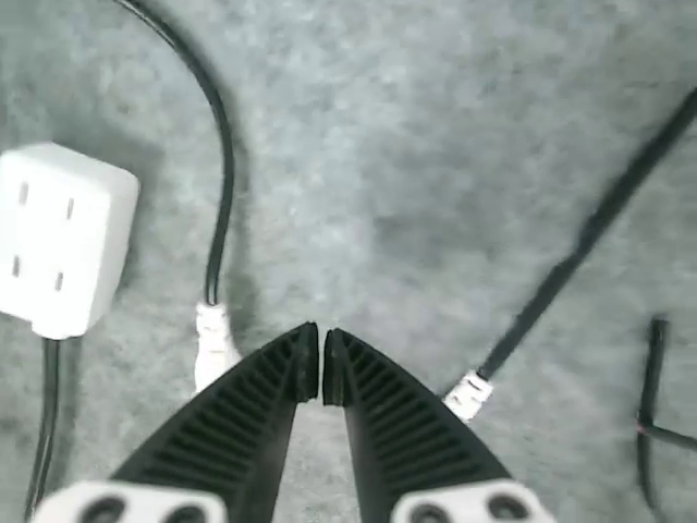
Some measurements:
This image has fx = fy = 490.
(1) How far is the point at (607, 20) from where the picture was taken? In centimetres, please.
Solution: 13.8 centimetres.
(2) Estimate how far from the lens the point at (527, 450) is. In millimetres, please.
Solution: 186 millimetres.
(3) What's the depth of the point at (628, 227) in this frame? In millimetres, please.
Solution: 157 millimetres.
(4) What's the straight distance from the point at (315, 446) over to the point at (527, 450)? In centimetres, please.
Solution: 8.0 centimetres.
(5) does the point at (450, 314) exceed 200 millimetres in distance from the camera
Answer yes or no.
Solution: No.
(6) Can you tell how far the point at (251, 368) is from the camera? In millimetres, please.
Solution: 108 millimetres.
